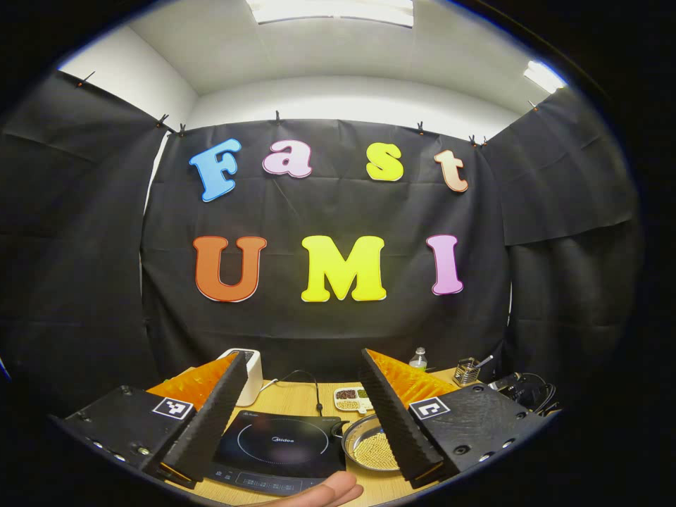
closest to cam between the surface at (282, 415) and the surface at (328, 132)?
(A) the surface at (328, 132)
(B) the surface at (282, 415)
Answer: B
closest to cam between the surface at (148, 178) and the surface at (123, 220)?
(A) the surface at (148, 178)
(B) the surface at (123, 220)
Answer: B
what is distance of the surface at (374, 274) to the camera
(A) 149.8 centimeters
(B) 52.4 centimeters
(C) 88.6 centimeters
(D) 253.2 centimeters
Answer: C
Let me know the depth of the surface at (210, 167).
(A) 44.5 centimeters
(B) 23.4 centimeters
(C) 84.5 centimeters
(D) 160.5 centimeters
Answer: C
How far is the surface at (254, 209) from where the picture was taken?
(A) 85.9 centimeters
(B) 177.7 centimeters
Answer: A
Measure how far the surface at (210, 167) and the surface at (123, 220) are from each other.
(A) 48.5 centimeters
(B) 102.5 centimeters
Answer: A
